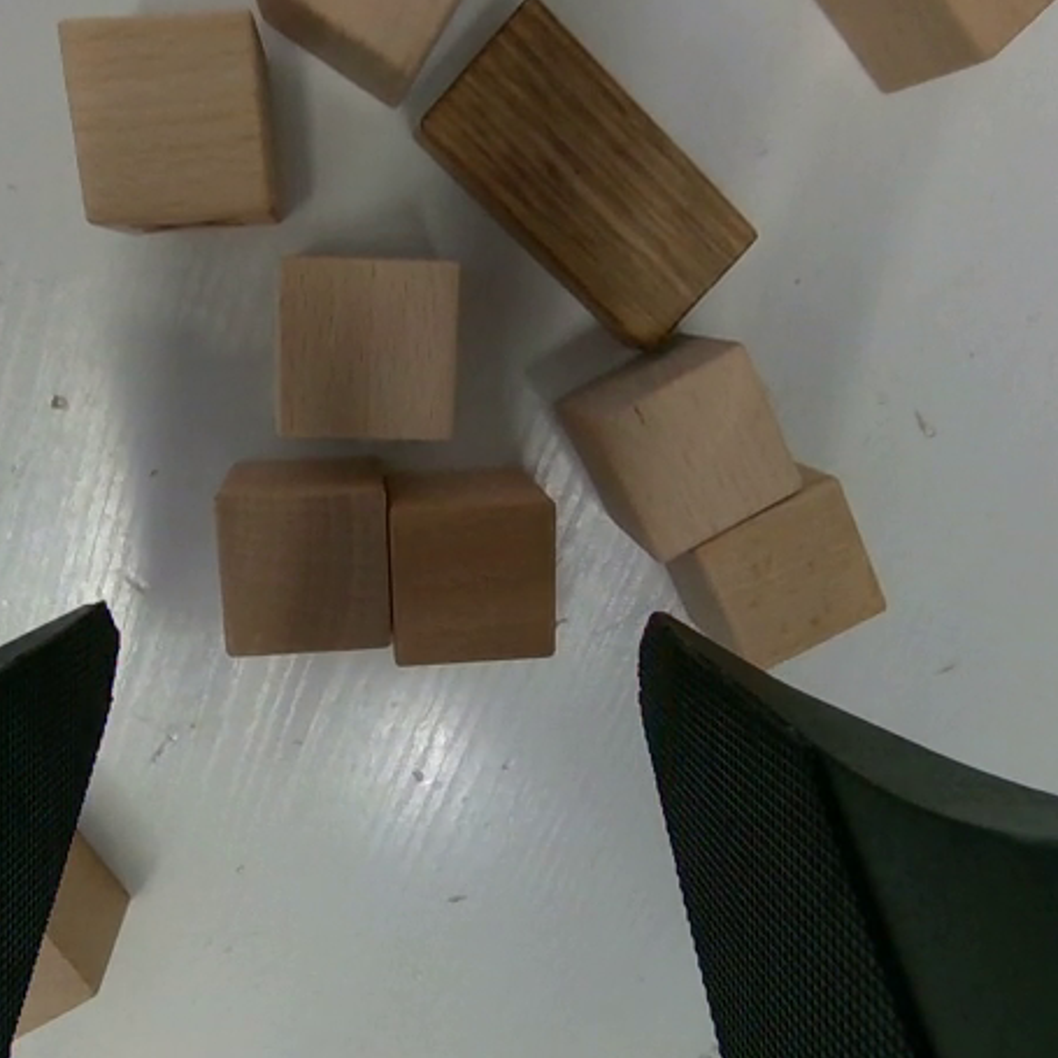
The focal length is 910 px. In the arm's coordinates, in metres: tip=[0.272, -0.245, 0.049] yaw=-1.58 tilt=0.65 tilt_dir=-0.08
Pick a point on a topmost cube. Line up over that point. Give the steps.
Topmost cube: pixel (373, 12)
Going straight down, the gripper lands at: (371, 598)
Offset right in the picture ≈ 0.000 m
Offset up in the picture ≈ 0.096 m
Picture right, in the arm's axes = (cos(yaw), sin(yaw)) = (cos(-1.58), sin(-1.58)) = (-0.009, -1.000)
Picture up, in the arm's axes = (-sin(yaw), cos(yaw)) = (1.000, -0.009)
Move = offset right × picture right + offset up × picture up = 0.000 × (-0.009, -1.000) + 0.096 × (1.000, -0.009) = (0.096, -0.001) m
Goal = tip + move = (0.272, -0.245) + (0.096, -0.001) = (0.368, -0.246) m
Length of the move = √(0.096² + (-0.001)²) = 0.096 m
Lined up to begin with (within 0.02 m)? 0.096 ≥ 0.02, so no
